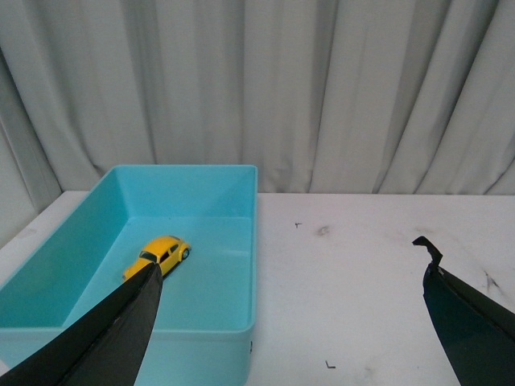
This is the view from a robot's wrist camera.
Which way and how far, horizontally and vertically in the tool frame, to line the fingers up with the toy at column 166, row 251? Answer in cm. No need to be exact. Left by 13 cm, down by 21 cm
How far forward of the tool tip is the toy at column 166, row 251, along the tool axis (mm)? 257 mm
